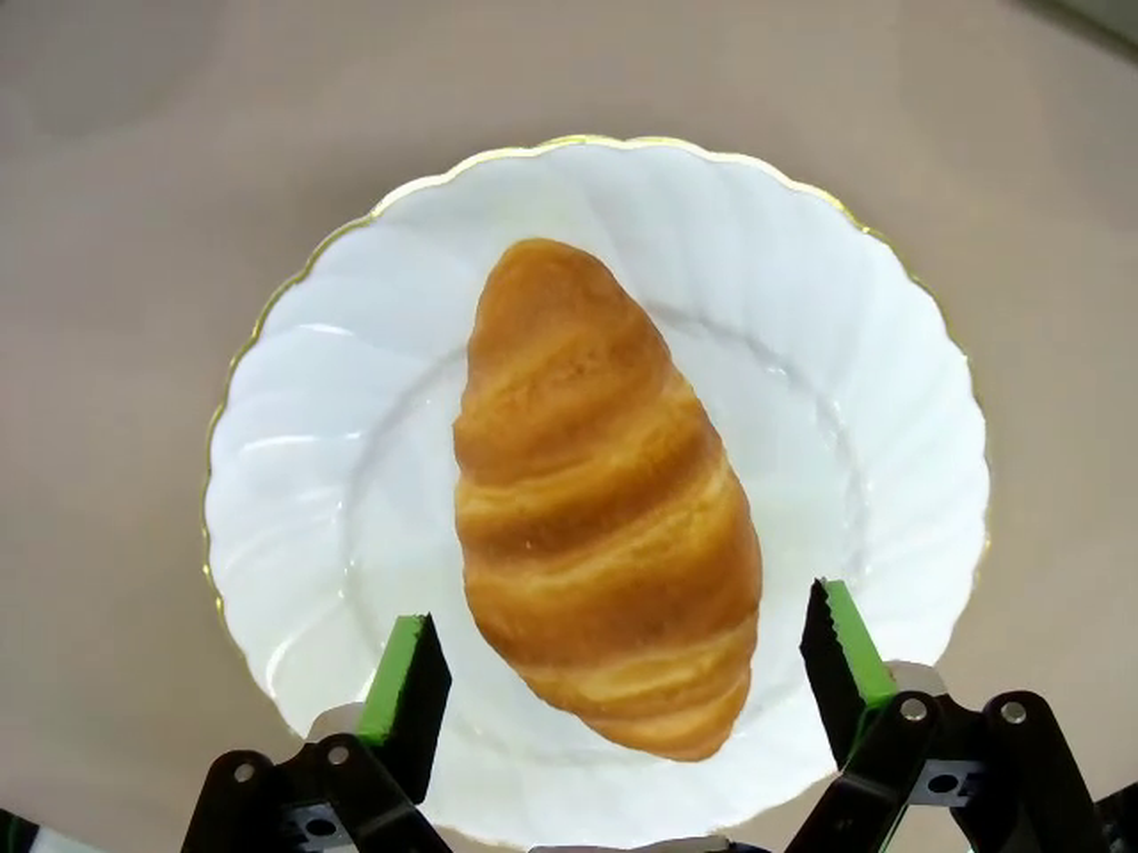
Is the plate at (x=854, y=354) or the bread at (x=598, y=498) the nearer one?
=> The bread.
